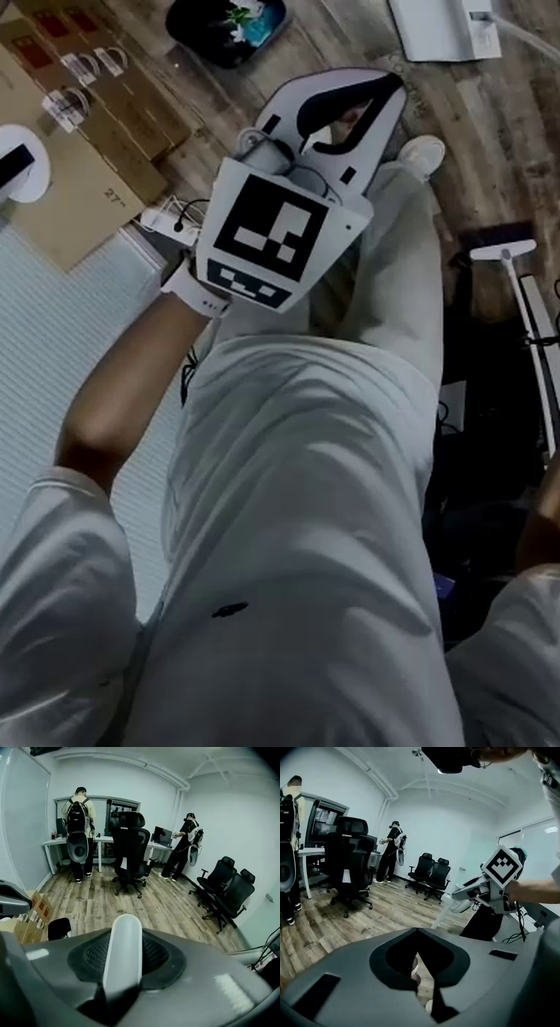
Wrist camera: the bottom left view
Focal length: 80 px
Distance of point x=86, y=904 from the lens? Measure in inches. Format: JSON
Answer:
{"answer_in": 39.7}
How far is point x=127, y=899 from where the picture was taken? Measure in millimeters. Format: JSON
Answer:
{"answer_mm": 1297}
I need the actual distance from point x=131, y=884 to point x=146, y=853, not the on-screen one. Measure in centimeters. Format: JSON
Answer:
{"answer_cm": 150.9}
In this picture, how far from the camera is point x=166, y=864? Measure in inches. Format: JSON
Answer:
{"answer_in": 82.5}
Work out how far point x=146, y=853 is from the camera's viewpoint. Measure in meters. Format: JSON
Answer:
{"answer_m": 2.528}
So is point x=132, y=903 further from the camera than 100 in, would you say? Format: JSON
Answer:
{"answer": false}
